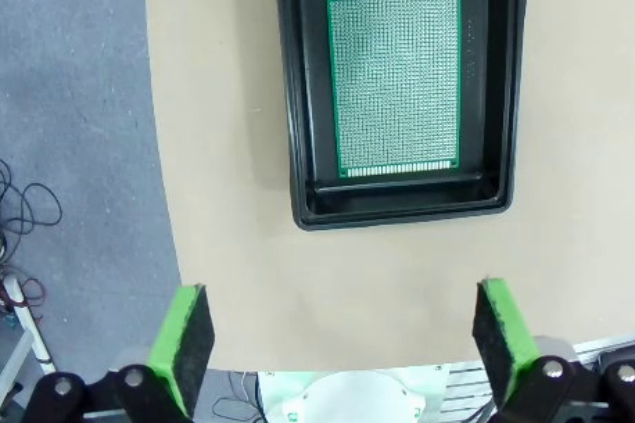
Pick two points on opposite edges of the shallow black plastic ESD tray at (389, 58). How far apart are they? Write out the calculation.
Actual span ≈ 13.3 cm
Opposite edges: (285, 66), (520, 50)
Span in the image = √((520 − 285)² + (66 − 50)²) = 236 px
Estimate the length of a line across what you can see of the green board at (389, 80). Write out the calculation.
Actual span ≈ 7.8 cm
Opposite edges: (333, 84), (459, 76)
Span in the image = √((459 − 333)² + (84 − 76)²) = 126 px
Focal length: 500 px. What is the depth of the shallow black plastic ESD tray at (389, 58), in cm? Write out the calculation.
Depth = focal length × actual span / span in the image = 500 × 13.3 / 236 = 28.2 cm
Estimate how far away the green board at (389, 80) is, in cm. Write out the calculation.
Depth = focal length × actual span / span in the image = 500 × 7.8 / 126 = 31.0 cm
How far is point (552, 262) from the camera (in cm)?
36.6
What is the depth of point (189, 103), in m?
0.301
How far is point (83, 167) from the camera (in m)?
1.243
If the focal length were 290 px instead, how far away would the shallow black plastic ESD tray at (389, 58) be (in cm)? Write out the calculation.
Depth = focal length × actual span / span in the image = 290 × 13.3 / 236 = 16.3 cm
